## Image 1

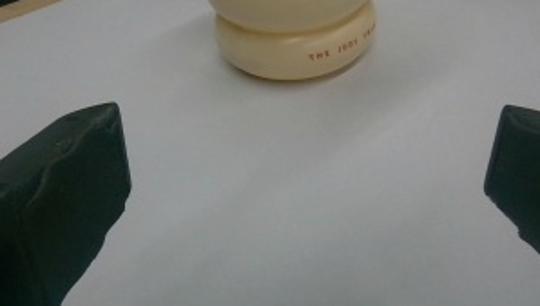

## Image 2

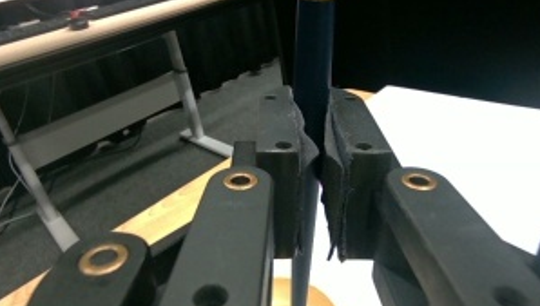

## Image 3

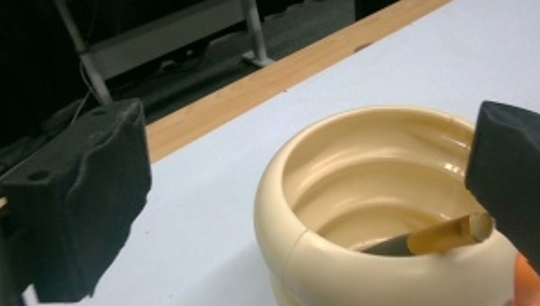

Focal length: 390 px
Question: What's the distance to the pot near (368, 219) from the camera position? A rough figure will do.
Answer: Depth: 21 centimetres.

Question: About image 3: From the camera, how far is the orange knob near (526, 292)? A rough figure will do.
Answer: I'd estimate 11 centimetres.

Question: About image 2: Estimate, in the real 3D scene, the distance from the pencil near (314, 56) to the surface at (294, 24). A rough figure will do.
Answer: Close to 144 centimetres.

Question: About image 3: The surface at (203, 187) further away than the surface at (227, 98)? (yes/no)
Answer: no

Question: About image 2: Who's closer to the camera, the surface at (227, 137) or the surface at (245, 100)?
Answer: Closer: the surface at (227, 137)

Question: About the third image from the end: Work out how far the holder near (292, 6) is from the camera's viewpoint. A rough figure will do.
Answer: 19 centimetres from the camera.

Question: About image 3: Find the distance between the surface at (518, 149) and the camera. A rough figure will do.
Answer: Maybe 8 centimetres.

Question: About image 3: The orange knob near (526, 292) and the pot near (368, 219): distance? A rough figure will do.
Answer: It comes to 10 centimetres.

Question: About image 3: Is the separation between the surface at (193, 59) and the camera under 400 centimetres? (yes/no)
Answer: yes

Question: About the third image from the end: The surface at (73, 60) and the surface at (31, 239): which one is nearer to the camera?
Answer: The surface at (31, 239) is the nearer one.

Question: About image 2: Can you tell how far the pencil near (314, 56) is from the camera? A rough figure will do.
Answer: 10 centimetres.

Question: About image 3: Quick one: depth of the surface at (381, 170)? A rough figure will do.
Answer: Depth: 19 centimetres.

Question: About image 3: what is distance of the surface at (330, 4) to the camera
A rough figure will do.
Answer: 245 centimetres.

